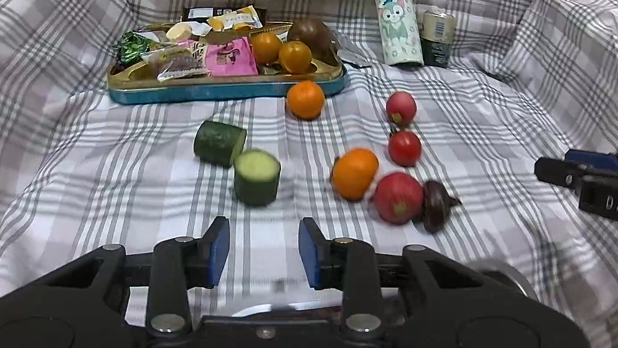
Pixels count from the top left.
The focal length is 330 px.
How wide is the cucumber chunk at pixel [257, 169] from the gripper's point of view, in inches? 1.3in
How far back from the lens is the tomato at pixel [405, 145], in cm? 29.4cm
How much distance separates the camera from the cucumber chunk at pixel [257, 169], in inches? 9.8in
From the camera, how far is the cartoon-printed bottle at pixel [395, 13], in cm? 46.0cm
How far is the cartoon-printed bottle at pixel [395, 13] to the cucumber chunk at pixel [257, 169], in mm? 373mm
